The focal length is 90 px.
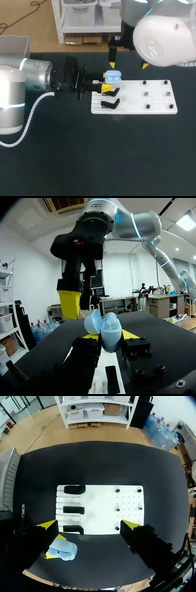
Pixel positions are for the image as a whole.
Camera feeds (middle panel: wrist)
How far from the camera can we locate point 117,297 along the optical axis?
2.618m

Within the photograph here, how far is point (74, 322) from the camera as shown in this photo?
616 mm

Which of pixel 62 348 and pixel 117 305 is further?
pixel 117 305

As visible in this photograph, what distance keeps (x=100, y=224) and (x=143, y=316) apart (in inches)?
22.82

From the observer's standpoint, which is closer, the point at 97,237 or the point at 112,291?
the point at 97,237

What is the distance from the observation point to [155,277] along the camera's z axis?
2610 mm

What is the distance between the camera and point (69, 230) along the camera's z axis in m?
1.499

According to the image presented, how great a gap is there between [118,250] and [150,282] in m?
1.618

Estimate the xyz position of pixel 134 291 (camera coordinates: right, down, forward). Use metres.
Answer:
(0.984, -0.122, 2.208)

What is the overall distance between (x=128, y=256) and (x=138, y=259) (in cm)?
38.3

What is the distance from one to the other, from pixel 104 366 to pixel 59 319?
2.279 meters

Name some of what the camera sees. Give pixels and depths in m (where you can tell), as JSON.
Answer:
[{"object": "dark table", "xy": [167, 333], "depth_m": 0.241}, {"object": "black stand", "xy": [112, 379]}, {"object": "pale blue earbud case", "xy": [110, 330]}]

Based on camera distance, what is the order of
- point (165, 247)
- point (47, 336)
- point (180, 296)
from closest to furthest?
point (47, 336) → point (180, 296) → point (165, 247)

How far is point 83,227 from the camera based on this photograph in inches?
4.83

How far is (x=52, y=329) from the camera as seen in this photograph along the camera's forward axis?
1433mm

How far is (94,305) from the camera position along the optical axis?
194.5 cm

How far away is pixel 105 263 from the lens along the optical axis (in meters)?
2.899

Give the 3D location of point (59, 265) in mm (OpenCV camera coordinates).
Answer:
(-1555, -1181, 3055)
